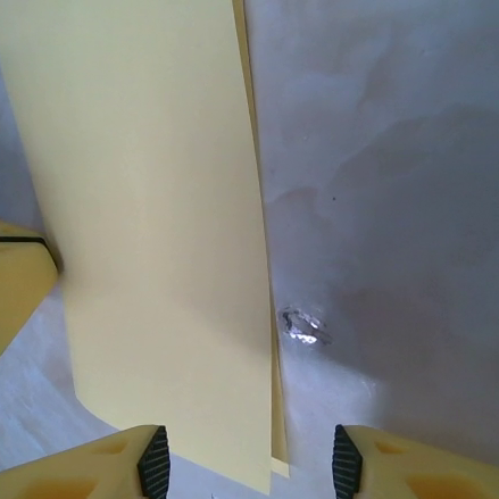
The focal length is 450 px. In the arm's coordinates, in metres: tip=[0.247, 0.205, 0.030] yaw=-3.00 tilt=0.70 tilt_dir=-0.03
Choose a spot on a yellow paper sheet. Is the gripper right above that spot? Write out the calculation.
Yellow paper sheet: at (126, 90)
Going straight down, the gripper lands at: (305, 401)
Offset right in the image ≈ -0.057 m
Offset up in the image ≈ 0.072 m
Image right, in the arm's axes = (cos(yaw), sin(yaw)) = (cos(-3.00), sin(-3.00)) = (-0.990, -0.141)
Image up, in the arm's axes = (-sin(yaw), cos(yaw)) = (0.141, -0.990)
Move = offset right * image right + offset up * image up = -0.057 * (-0.990, -0.141) + 0.072 * (0.141, -0.990) = (0.067, -0.063) m
Target = tip + move = (0.247, 0.205) + (0.067, -0.063) = (0.314, 0.142) m
Distance to move = sqrt(0.067^2 + (-0.063)^2) = 0.092 m
Lined up (within 0.02 m)? 0.092 >= 0.02, so no
